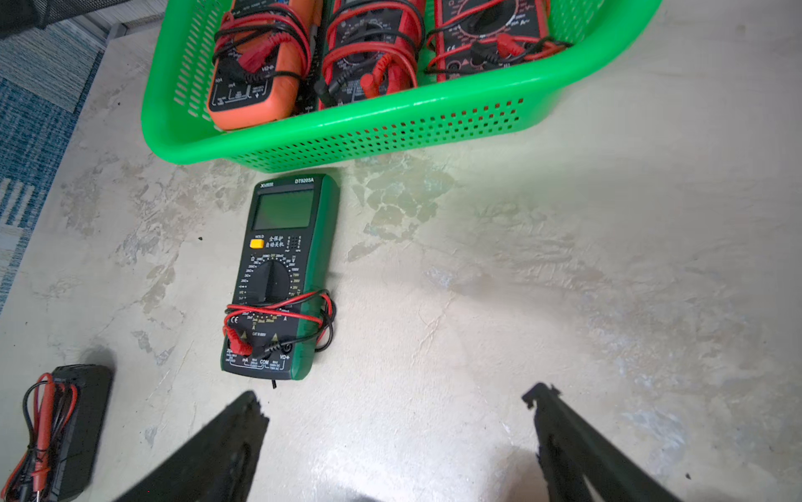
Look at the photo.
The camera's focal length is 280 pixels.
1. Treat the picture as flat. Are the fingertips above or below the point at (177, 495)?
above
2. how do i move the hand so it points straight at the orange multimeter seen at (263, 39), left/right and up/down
left 0.118 m; up 0.131 m
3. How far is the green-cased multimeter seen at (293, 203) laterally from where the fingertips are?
left 0.099 m
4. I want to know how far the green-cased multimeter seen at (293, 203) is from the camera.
0.267 m
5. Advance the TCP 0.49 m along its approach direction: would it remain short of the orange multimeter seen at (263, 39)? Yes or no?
no
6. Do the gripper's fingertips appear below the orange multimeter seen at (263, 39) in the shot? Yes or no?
yes
